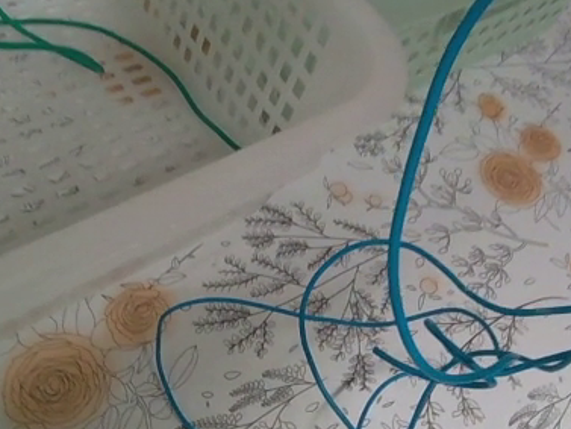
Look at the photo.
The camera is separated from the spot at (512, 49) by 401 mm.
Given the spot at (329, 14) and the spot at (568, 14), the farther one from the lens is the spot at (568, 14).
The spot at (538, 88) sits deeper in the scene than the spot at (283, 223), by 89 mm.
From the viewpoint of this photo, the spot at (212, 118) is 314 mm away.
